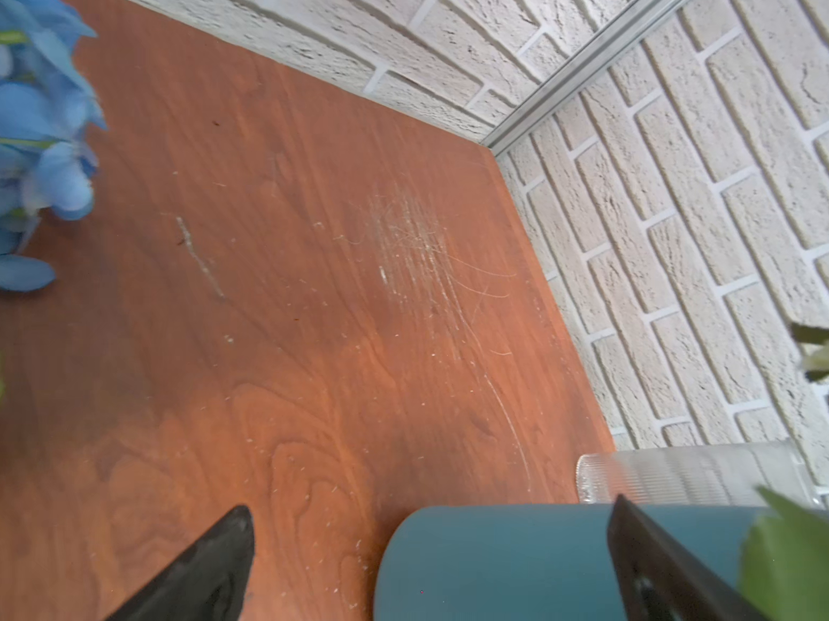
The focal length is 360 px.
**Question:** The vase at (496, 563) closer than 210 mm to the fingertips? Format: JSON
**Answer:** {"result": true}

